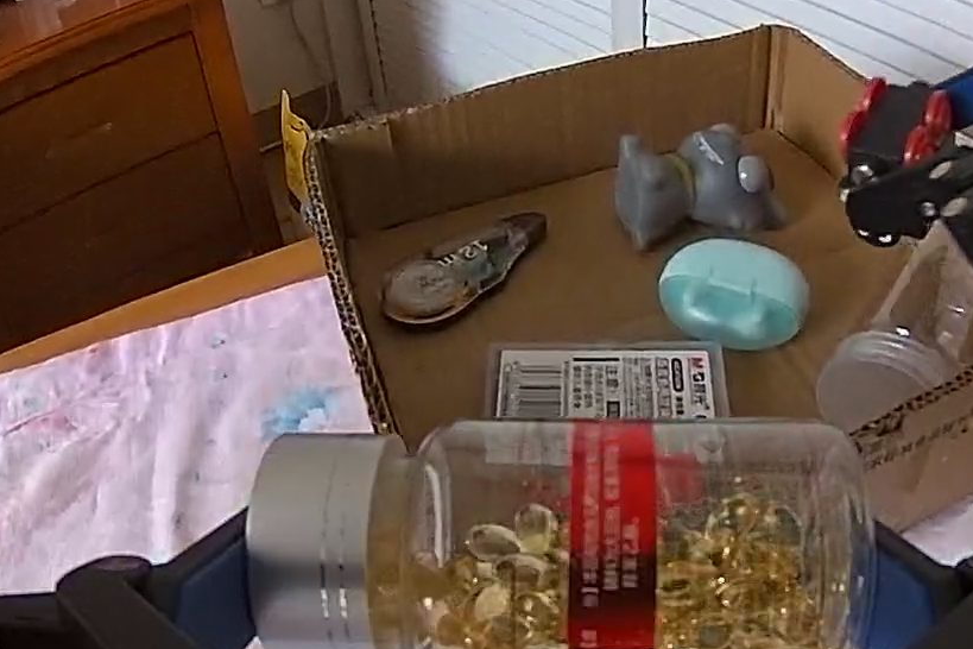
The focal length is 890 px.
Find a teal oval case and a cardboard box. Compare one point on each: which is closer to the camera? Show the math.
Teal oval case: pixel (735, 294), depth ≈ 33.4 cm
Cardboard box: pixel (405, 182), depth ≈ 41.4 cm
Comparison: 33.4 < 41.4
Answer: teal oval case
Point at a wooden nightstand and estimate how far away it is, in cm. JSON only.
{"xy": [82, 155], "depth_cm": 99.0}
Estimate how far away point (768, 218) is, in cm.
39.7
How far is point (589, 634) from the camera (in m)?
0.114
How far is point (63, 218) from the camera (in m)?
1.016
